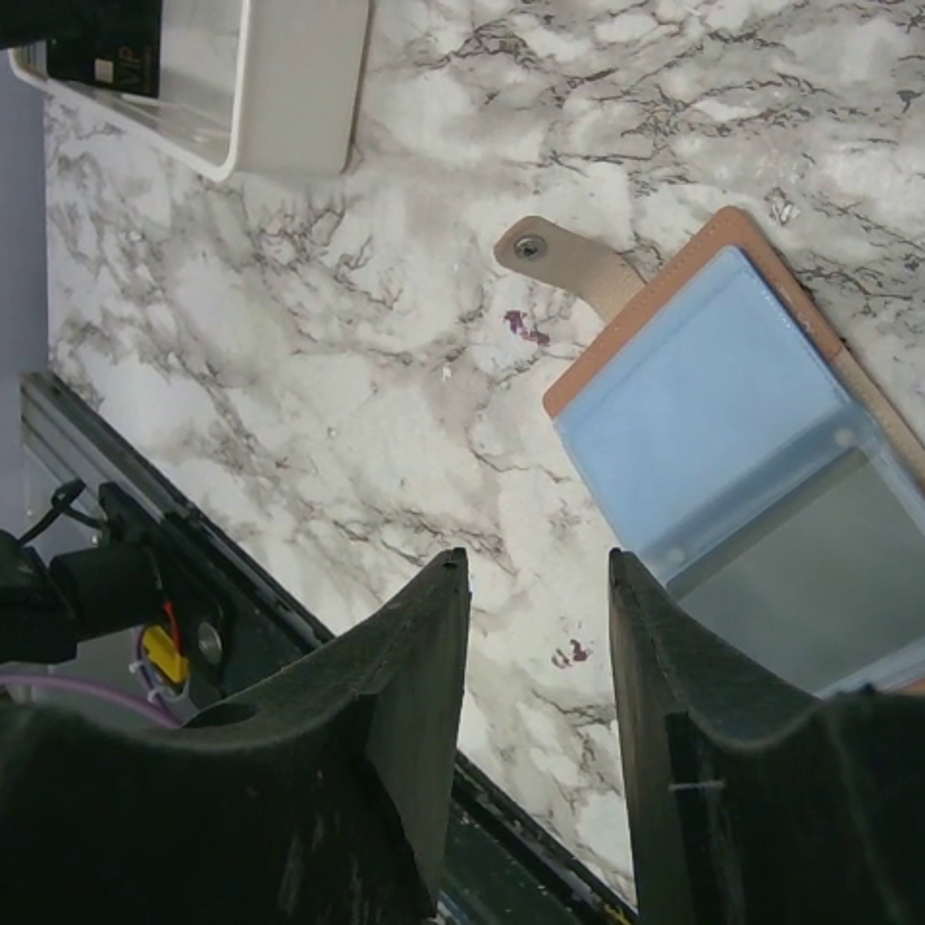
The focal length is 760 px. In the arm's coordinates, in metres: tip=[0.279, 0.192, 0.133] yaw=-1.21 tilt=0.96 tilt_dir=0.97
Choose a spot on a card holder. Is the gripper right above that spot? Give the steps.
Card holder: at (735, 509)
Going straight down, the gripper lands at: (772, 491)
Offset right in the picture ≈ -0.013 m
Offset up in the picture ≈ -0.007 m
Picture right, in the arm's axes = (cos(yaw), sin(yaw)) = (cos(-1.21), sin(-1.21)) = (0.353, -0.936)
Picture up, in the arm's axes = (-sin(yaw), cos(yaw)) = (0.936, 0.353)
Move = offset right × picture right + offset up × picture up = -0.013 × (0.353, -0.936) + (-0.007) × (0.936, 0.353) = (-0.011, 0.010) m
Target = tip + move = (0.279, 0.192) + (-0.011, 0.010) = (0.268, 0.202) m
Length of the move = √((-0.011)² + 0.010²) = 0.015 m
Lined up (within 0.02 m)? 0.015 < 0.02, so yes
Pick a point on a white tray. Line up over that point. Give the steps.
White tray: at (259, 91)
Going straight down, the gripper lands at: (772, 491)
Offset right in the picture ≈ -0.200 m
Offset up in the picture ≈ 0.152 m
Picture right, in the arm's axes = (cos(yaw), sin(yaw)) = (cos(-1.21), sin(-1.21)) = (0.353, -0.936)
Picture up, in the arm's axes = (-sin(yaw), cos(yaw)) = (0.936, 0.353)
Move = offset right × picture right + offset up × picture up = -0.200 × (0.353, -0.936) + 0.152 × (0.936, 0.353) = (0.072, 0.241) m
Target = tip + move = (0.279, 0.192) + (0.072, 0.241) = (0.351, 0.433) m
Length of the move = √(0.072² + 0.241²) = 0.252 m
Already lined up (within 0.02 m)? 0.252 ≥ 0.02, so no
